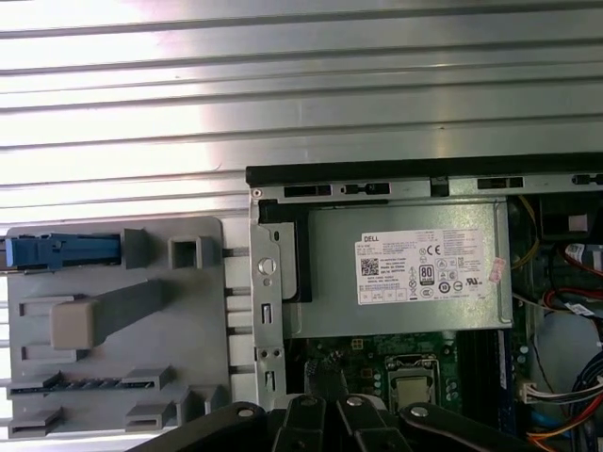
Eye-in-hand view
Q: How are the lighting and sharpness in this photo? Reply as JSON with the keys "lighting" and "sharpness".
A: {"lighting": "bright, with glare at the upper left", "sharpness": "slightly soft"}
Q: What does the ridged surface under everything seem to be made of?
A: Bare metal, probably aluminium
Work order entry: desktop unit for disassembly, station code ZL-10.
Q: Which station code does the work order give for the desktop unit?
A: The work order gives the station code ZL-10.
Q: Is the point at 205,410 at less than 40 centimetres from the camera?
A: yes
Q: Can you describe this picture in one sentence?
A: An opened desktop computer with a Dell-labelled power supply and a green circuit board lies on a ridged metal surface beside a grey fixture holding a few parts, with a dark gripper at the bottom edge.
